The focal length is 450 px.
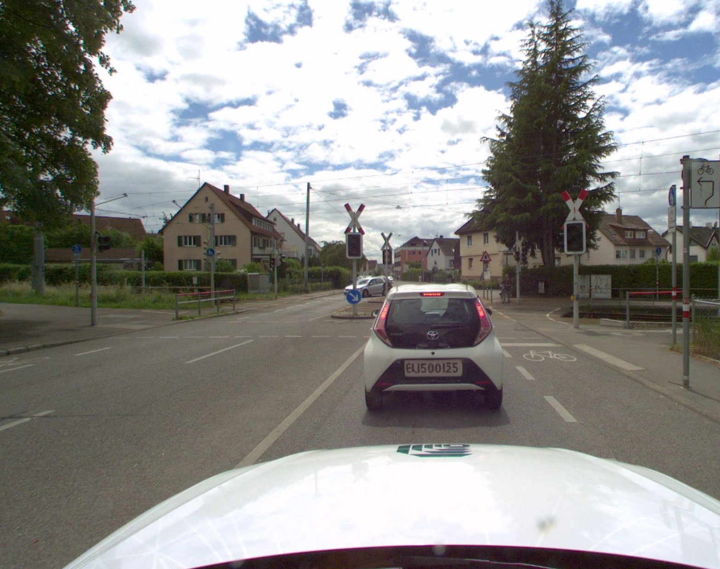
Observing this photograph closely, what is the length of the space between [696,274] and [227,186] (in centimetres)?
5510

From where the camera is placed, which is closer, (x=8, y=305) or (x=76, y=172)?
(x=76, y=172)

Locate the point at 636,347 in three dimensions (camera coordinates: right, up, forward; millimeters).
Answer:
(5824, -1318, 8597)

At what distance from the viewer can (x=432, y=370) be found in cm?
497

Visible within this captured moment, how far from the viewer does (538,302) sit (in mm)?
24169

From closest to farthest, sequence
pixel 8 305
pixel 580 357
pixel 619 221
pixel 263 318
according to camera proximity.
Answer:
1. pixel 580 357
2. pixel 263 318
3. pixel 8 305
4. pixel 619 221

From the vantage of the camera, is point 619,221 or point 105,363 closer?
point 105,363

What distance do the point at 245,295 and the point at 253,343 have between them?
23788 mm

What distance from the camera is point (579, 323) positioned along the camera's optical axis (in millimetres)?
14892

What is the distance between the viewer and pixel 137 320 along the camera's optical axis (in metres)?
17.9

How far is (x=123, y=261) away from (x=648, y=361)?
52289 mm

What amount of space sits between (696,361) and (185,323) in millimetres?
15743

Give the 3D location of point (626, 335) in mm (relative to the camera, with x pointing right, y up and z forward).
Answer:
(6890, -1304, 10591)

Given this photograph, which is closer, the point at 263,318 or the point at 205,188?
the point at 263,318

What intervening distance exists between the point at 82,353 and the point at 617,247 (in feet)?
188

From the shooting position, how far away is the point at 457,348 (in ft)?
16.2

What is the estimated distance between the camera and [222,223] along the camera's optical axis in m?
57.2

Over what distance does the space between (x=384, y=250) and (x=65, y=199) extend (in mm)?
17502

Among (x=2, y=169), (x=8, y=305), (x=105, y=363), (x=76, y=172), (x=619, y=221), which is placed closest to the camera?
(x=105, y=363)

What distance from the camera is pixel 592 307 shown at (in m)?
21.2

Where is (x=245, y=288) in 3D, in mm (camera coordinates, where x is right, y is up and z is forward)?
(-8372, -228, 35832)

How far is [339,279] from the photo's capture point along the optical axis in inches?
2225

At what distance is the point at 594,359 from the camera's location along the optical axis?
7658 mm
